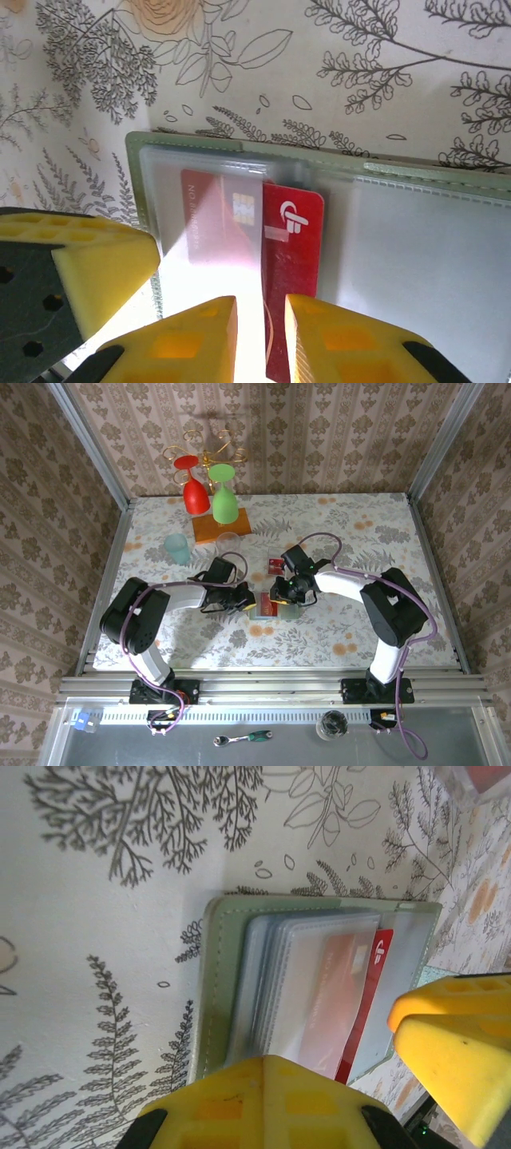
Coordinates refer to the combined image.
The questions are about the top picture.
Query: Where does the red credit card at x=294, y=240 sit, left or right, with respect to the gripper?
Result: Right.
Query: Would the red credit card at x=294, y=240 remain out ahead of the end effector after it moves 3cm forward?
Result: No.
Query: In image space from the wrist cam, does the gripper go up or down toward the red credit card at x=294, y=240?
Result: Up.
